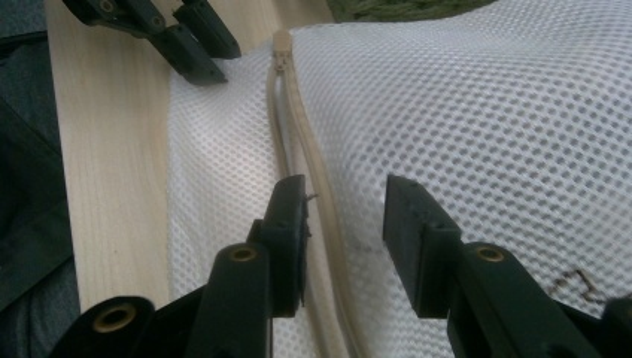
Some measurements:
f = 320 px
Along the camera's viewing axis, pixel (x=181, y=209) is 0.177 meters out.
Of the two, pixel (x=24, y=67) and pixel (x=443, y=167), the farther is pixel (x=24, y=67).
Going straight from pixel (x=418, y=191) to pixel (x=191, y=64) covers 0.151 meters.
